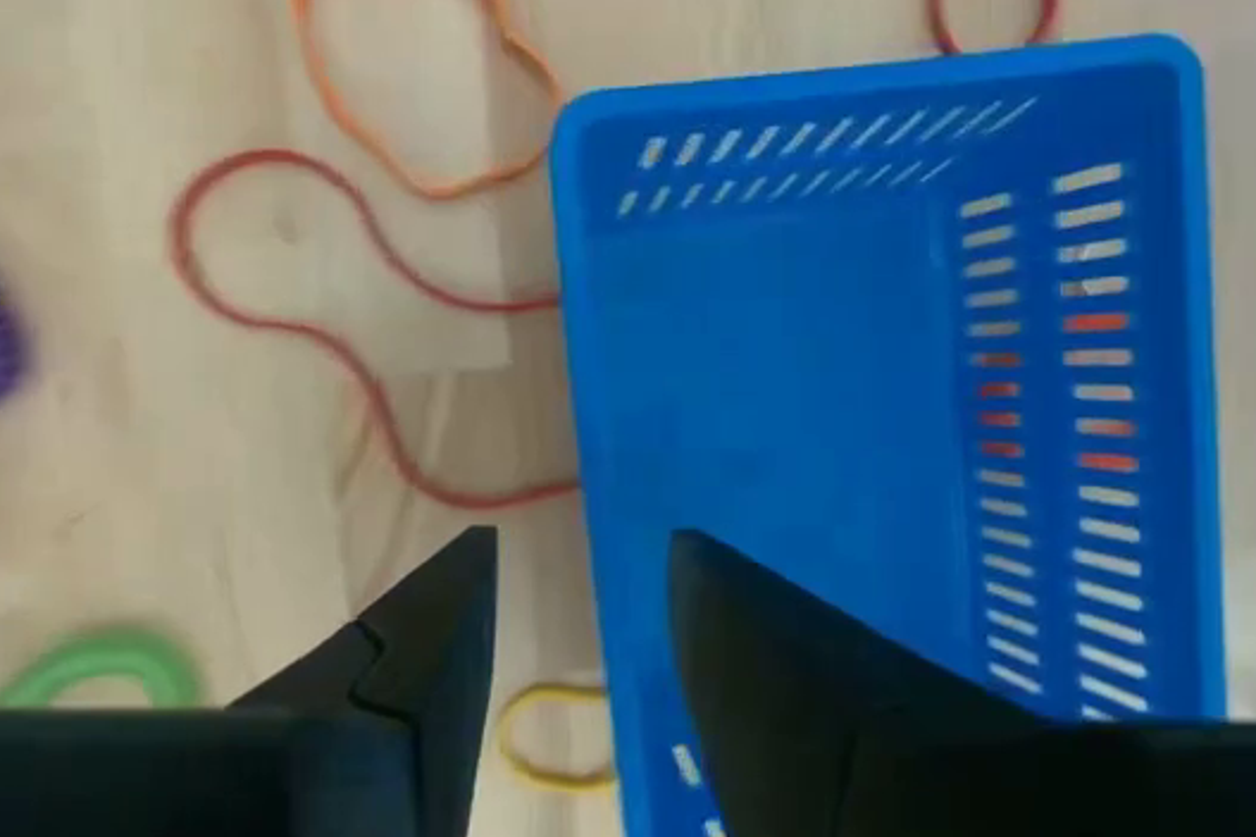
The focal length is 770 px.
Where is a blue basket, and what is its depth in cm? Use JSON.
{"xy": [887, 263], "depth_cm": 18.6}
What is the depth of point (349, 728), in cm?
4.9
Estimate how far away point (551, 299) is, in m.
0.18
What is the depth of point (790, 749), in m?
0.07
